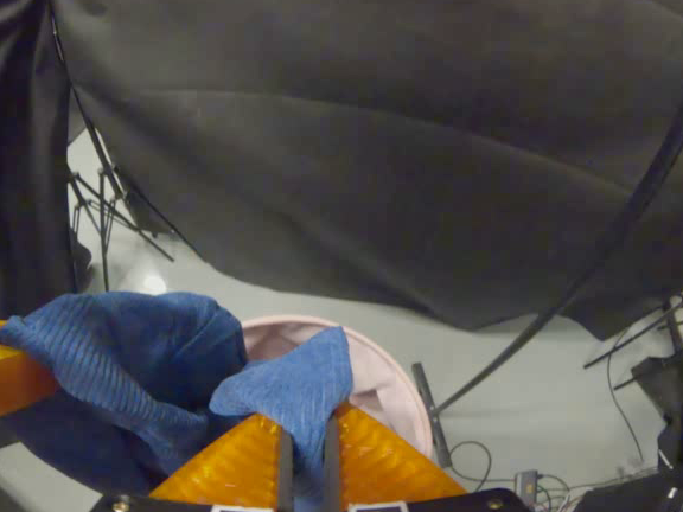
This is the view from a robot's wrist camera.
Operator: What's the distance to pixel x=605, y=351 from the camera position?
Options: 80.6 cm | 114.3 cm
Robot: 114.3 cm
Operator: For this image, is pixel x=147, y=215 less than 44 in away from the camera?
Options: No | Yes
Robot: Yes
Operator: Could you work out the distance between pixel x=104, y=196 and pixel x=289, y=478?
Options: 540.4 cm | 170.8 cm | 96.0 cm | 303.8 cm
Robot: 96.0 cm
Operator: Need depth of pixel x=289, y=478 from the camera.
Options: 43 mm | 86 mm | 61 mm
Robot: 86 mm
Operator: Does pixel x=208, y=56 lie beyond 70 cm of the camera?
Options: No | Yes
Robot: No
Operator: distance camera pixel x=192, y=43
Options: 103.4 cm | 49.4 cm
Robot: 49.4 cm
